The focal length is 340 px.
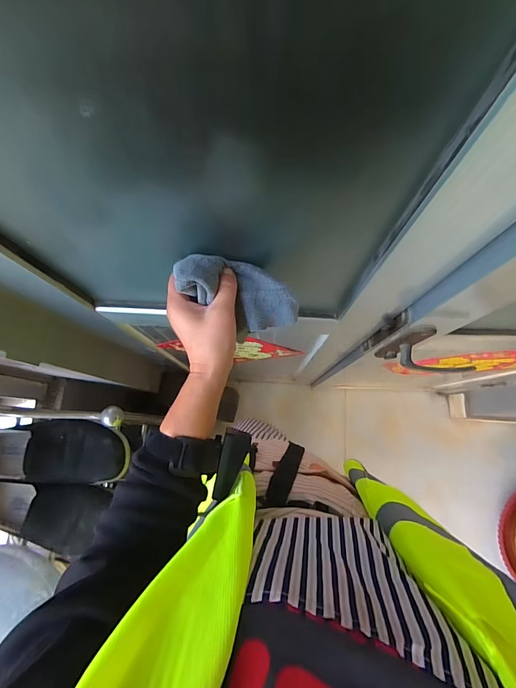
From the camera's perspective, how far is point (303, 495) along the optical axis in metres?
0.408

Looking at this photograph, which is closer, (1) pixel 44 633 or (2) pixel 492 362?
(1) pixel 44 633

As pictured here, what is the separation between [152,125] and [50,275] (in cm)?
27.5

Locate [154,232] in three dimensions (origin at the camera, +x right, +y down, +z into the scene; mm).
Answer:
(-167, -180, 540)

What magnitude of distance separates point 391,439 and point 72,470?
101.8cm

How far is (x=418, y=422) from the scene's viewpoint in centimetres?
118.8

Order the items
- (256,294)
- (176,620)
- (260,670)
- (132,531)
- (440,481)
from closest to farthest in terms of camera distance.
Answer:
(260,670) < (176,620) < (132,531) < (256,294) < (440,481)

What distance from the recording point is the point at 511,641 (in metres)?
0.203

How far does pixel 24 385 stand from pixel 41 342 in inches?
9.62

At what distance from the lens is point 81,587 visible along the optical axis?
0.235 meters

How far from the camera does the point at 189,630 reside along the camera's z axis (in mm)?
172

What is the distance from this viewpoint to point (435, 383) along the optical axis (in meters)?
1.201

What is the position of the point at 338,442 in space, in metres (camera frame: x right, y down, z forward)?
(0.298, 0.362, 1.239)

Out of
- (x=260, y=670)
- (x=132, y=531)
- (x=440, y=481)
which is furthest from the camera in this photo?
(x=440, y=481)

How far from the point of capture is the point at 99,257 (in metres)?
0.465

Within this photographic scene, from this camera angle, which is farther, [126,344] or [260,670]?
[126,344]

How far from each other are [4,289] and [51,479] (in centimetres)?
28.8

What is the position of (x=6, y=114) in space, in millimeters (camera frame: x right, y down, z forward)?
(-249, -227, 332)

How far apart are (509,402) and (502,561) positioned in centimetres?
55.1

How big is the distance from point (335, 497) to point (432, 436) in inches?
36.47

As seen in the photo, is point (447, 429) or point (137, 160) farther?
point (447, 429)

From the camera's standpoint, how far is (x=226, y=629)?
0.167m

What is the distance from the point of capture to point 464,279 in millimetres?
306
